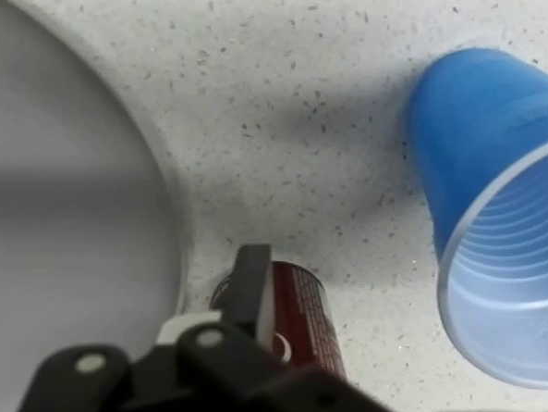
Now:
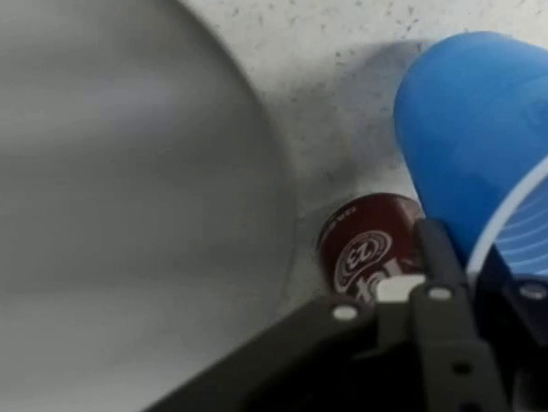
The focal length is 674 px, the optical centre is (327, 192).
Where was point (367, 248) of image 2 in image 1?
hidden
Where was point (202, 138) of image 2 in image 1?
[103, 190]
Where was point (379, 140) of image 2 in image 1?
[279, 210]
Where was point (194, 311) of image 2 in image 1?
hidden
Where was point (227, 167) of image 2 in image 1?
[126, 220]
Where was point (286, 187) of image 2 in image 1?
[181, 246]
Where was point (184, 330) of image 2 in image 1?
hidden
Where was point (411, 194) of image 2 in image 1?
[308, 265]
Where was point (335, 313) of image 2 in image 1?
on the gripper
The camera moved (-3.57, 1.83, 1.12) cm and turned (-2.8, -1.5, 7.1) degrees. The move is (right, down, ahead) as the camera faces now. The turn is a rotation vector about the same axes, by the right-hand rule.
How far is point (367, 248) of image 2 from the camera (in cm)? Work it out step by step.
In image 1: hidden, so can't triangulate
Depth by eye ≈ 27.3 cm
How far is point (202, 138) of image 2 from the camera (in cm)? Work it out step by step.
In image 1: (103, 190)
Lens distortion: small
With the camera's turn undone = (103, 190) rotated by (2.8, 1.5, -7.1) degrees = (122, 184)
Parallax in x = 122 - 202 = -80 px
Pixels from centre = 122 - 327 = -205 px
Depth = (focal length · move right - pixels from centre · move ahead) / parallax = (674 · (-3.57) - (-205) · 1.12) / (-80) = (-2406.18 - (-229.6)) / (-80) = -2176.58 / (-80) = 27.2 cm
